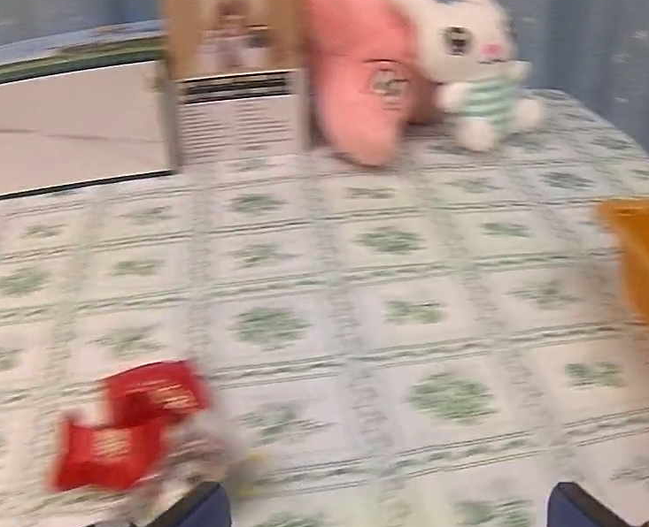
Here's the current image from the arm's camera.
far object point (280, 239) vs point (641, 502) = point (280, 239)
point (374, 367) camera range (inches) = 16.4
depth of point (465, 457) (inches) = 13.8
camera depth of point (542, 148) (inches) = 27.1
